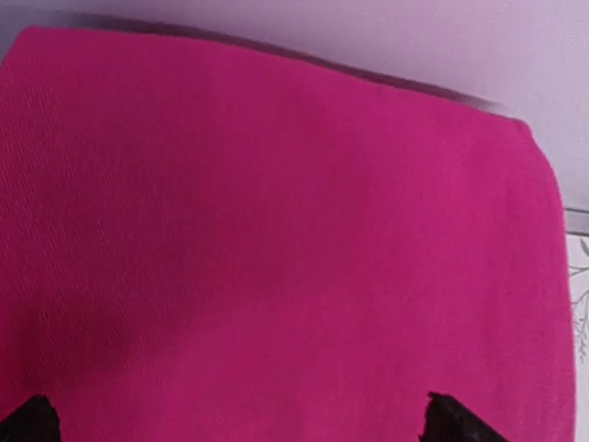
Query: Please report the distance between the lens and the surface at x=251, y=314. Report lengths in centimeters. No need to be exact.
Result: 15cm
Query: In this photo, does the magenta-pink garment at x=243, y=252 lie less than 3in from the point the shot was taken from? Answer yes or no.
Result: no
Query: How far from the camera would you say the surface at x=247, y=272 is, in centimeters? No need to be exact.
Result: 15cm
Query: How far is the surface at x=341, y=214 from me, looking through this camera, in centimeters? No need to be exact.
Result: 17cm
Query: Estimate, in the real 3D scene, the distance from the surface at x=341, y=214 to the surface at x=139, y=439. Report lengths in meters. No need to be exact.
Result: 0.10m
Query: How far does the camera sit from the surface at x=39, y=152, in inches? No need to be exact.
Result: 5in
